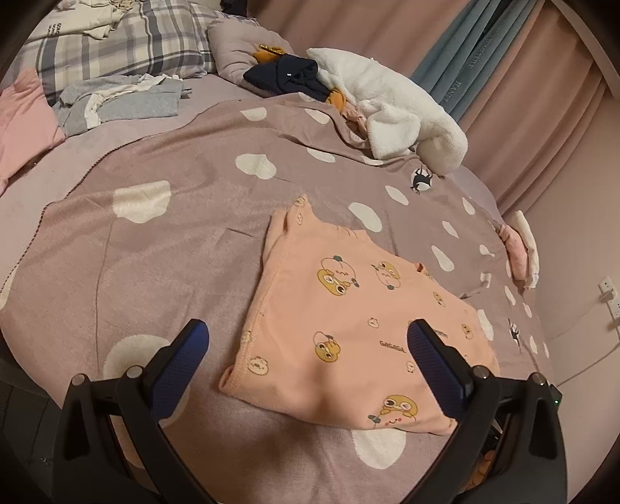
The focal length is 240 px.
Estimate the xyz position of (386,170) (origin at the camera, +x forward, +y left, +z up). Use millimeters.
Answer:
(559, -192, 210)

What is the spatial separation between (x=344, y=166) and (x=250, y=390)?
435mm

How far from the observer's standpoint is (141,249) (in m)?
0.155

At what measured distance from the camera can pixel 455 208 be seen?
58.1 centimetres

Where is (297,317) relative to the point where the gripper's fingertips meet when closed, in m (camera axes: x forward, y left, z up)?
(0.038, 0.010, -0.012)

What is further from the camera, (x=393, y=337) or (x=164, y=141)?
(x=164, y=141)

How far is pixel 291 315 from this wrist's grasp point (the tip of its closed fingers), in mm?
40

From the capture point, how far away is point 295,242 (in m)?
0.210

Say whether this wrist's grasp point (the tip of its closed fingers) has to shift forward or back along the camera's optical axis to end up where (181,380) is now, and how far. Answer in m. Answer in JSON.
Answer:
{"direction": "back", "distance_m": 0.062}

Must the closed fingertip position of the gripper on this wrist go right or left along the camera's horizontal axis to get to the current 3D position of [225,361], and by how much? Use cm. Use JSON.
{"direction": "left", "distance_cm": 5.7}

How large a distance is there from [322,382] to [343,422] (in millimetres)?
33

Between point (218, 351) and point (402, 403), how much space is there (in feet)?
0.474

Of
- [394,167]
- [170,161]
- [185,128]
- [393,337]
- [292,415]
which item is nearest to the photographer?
[292,415]

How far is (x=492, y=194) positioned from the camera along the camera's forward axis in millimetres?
1182

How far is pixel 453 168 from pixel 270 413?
726 mm

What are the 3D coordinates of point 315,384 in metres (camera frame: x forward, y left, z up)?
(0.143, -0.003, -0.089)

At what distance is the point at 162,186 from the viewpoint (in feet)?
0.655

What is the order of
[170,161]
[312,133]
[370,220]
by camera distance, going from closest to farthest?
1. [170,161]
2. [370,220]
3. [312,133]

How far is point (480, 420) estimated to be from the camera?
0.122ft

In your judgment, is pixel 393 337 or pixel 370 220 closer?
pixel 393 337

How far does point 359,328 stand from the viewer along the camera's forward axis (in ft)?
0.625

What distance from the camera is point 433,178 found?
58.7cm

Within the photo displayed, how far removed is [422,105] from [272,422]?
707 millimetres

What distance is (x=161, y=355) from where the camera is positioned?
0.066 m

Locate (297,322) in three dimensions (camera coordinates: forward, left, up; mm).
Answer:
(166, 10, -50)

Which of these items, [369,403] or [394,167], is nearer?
[369,403]

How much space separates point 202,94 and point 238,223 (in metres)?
0.428
